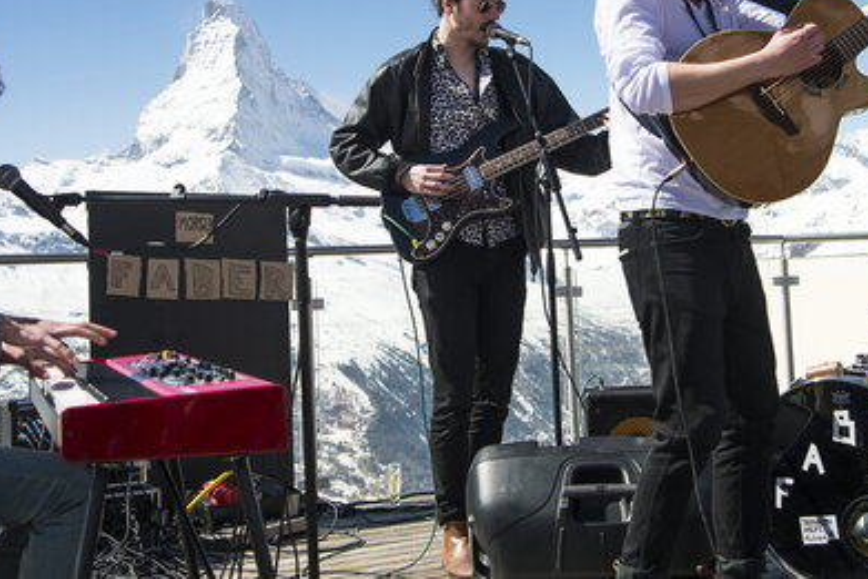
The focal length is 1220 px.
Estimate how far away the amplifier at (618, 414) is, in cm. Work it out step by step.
Edges: (582, 410), (654, 410)
Physical size ≈ 26.8 cm
Apparent size = 654 − 582 = 72 px
Depth = focal length × physical size / apparent size = 1220 × 26.8 / 72 = 454.1 cm
